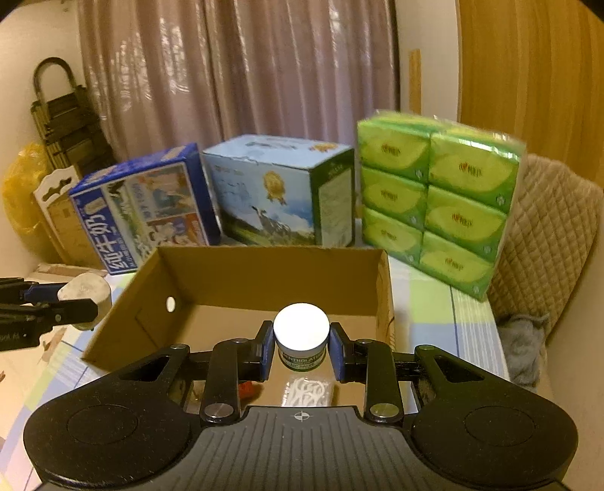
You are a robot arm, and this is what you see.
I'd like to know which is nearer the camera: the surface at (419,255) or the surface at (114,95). The surface at (419,255).
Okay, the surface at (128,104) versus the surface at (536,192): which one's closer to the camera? The surface at (536,192).
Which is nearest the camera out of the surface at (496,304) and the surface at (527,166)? The surface at (527,166).
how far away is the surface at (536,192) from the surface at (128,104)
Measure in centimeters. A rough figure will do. 194 centimetres.
